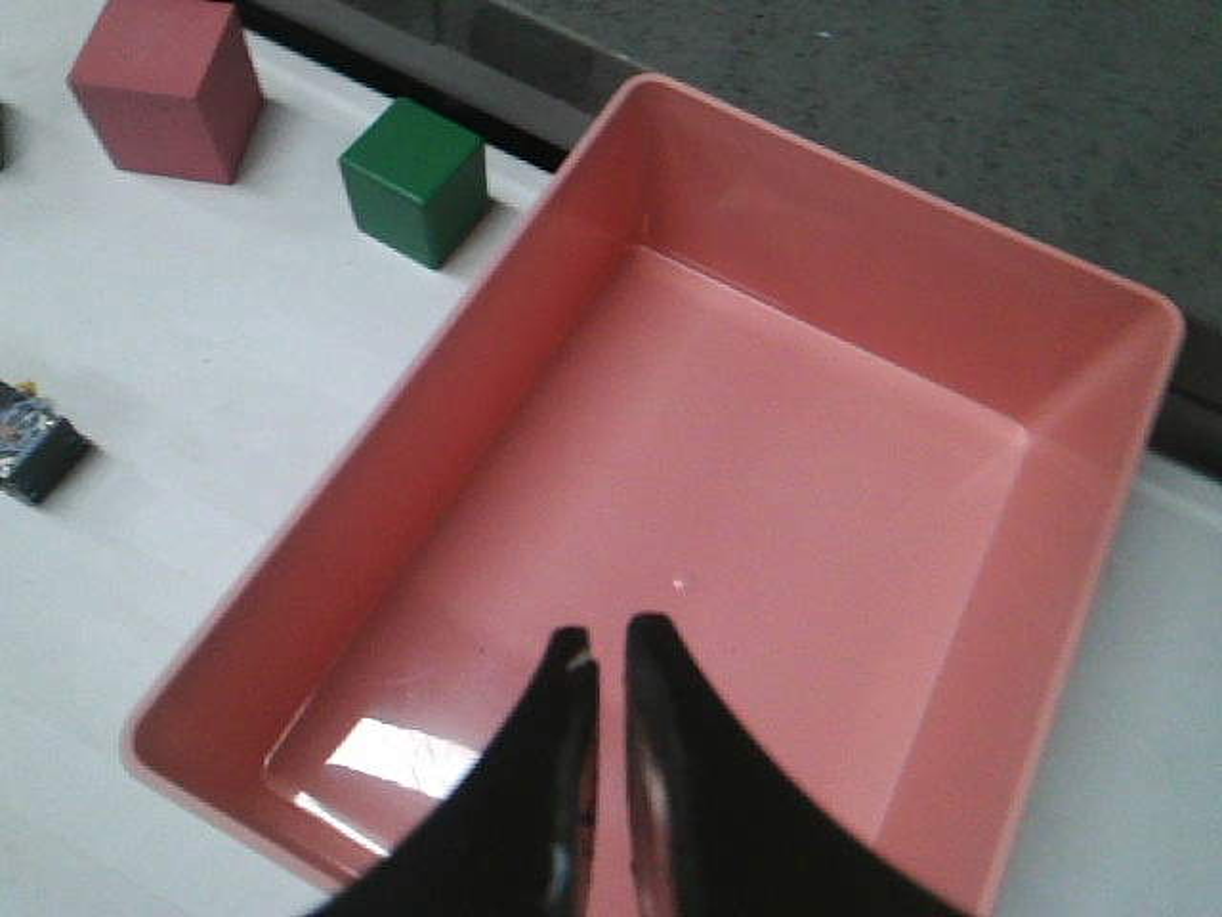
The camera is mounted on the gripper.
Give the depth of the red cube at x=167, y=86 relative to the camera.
42.1 cm
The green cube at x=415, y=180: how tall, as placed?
4.9 cm
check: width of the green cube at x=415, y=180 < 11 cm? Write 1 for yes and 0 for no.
1
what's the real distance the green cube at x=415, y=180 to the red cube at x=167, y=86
11.8 cm
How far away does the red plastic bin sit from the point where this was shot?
43.0 cm
